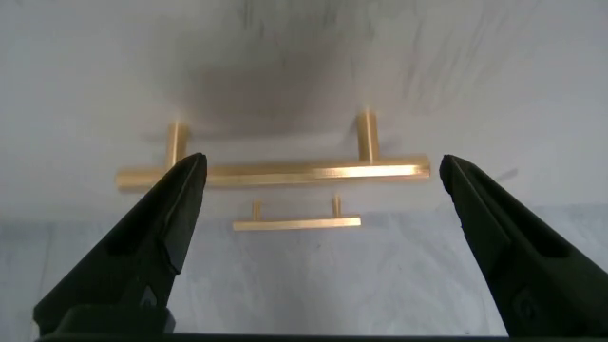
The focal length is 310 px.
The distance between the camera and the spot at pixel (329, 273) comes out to 53.4 cm.
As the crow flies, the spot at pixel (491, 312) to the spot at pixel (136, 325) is 59.9 cm.
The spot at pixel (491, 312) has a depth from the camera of 50.7 cm.
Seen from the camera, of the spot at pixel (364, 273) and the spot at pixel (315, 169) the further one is the spot at pixel (364, 273).
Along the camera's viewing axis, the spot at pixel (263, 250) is 54.7 cm out.
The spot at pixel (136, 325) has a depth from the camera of 6.1 cm.
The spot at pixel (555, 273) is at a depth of 7.3 cm.
